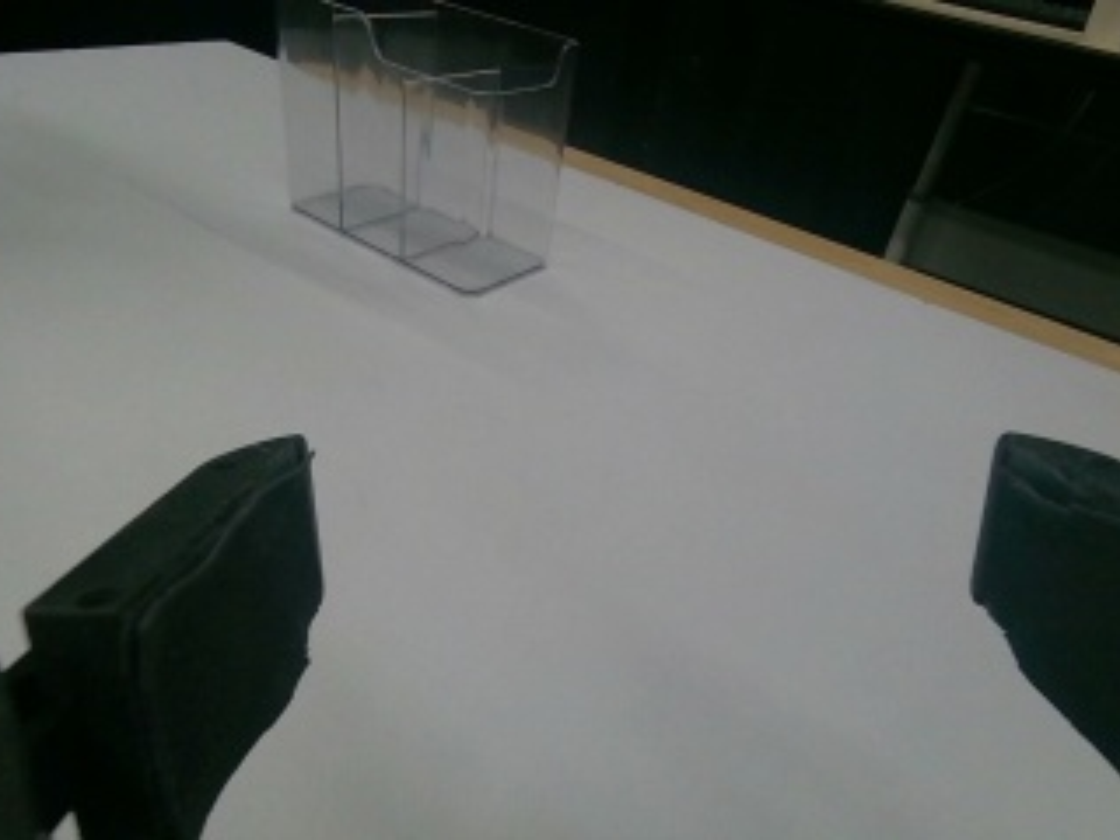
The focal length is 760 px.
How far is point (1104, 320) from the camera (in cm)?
154.8
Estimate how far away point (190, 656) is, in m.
0.06
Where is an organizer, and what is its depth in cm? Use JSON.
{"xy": [425, 82], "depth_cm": 29.6}
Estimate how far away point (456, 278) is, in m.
0.34
